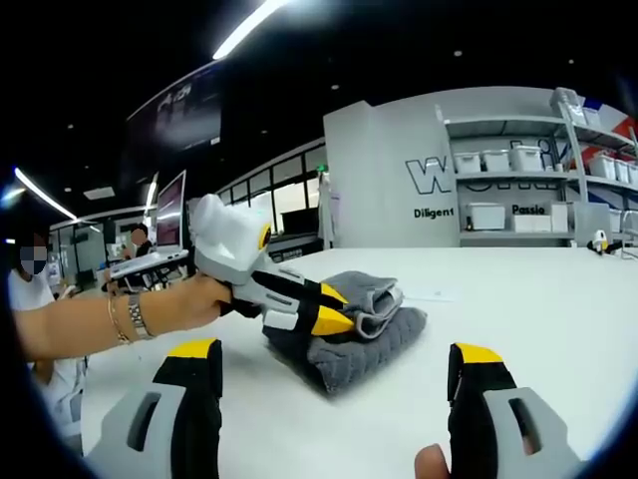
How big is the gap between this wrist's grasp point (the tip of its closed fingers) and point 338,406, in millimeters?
94

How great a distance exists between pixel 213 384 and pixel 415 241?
2.758 m

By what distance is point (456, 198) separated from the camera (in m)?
1.650

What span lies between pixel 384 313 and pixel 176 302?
0.233 meters

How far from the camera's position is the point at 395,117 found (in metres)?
2.379

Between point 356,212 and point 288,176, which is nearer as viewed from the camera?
point 356,212

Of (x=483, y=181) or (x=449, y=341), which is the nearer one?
(x=449, y=341)

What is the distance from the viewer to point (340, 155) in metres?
2.811

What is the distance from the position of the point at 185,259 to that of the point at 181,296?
451 mm

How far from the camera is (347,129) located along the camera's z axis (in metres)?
2.685

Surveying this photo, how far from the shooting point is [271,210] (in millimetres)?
4752

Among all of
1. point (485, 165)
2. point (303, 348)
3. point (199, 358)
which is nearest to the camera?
point (199, 358)

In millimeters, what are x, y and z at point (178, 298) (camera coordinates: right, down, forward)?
(-160, 52, 176)

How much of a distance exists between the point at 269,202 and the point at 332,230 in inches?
101.06

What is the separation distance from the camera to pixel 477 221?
5.764ft

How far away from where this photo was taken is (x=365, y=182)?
272.3 centimetres

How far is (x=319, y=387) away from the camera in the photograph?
0.606 ft

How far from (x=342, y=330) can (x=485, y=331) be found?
0.206m

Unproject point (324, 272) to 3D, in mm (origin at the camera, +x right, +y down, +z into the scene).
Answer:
(-21, 78, 689)

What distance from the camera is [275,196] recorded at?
15.238 feet

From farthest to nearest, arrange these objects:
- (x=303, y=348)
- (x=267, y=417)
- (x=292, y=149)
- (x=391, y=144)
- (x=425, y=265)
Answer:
(x=292, y=149) → (x=391, y=144) → (x=425, y=265) → (x=303, y=348) → (x=267, y=417)

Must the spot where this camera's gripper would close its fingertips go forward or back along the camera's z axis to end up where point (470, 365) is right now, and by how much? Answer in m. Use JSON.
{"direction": "back", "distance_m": 0.064}

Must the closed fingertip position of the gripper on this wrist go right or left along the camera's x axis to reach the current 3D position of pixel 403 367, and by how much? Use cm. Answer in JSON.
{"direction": "right", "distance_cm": 6.9}

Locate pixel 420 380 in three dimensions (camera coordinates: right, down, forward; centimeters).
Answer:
(9.1, 13.4, 17.2)

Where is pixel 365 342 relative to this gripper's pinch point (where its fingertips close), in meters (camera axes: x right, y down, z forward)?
(0.026, 0.046, 0.083)

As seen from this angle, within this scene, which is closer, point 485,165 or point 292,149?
point 485,165

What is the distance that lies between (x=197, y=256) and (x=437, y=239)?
2.659 meters
